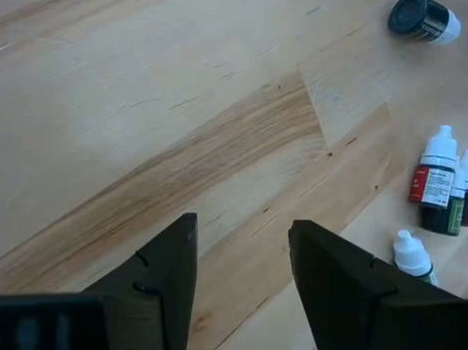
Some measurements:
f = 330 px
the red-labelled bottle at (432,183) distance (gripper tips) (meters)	0.131
